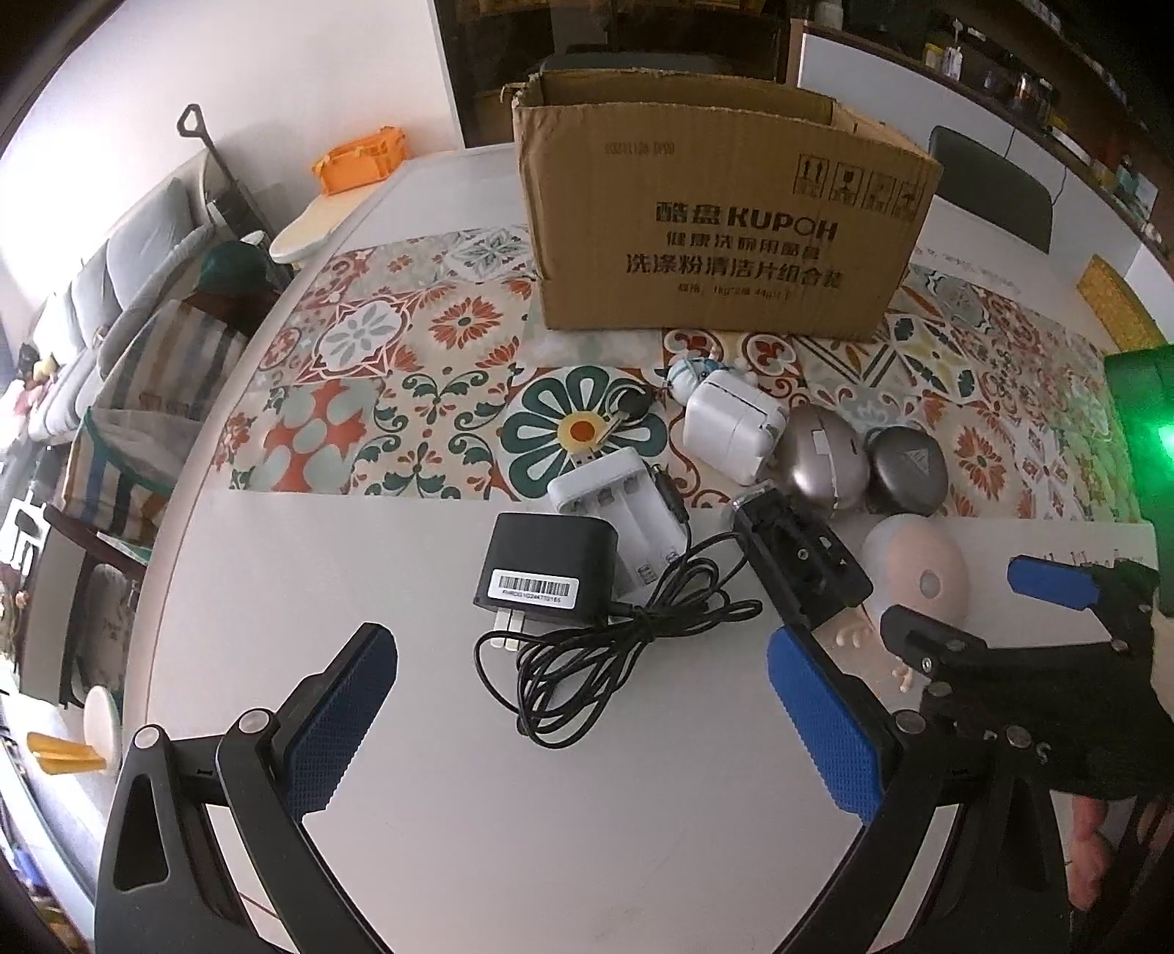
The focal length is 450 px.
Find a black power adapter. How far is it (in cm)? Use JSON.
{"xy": [547, 569], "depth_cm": 17.2}
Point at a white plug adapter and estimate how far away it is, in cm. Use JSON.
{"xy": [731, 426], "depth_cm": 19.0}
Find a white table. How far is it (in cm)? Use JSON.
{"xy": [514, 808], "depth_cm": 15.9}
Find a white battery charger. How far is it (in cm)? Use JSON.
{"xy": [624, 507], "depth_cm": 21.1}
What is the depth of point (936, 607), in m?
0.151
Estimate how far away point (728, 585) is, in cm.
19.9
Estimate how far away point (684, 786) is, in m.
0.159
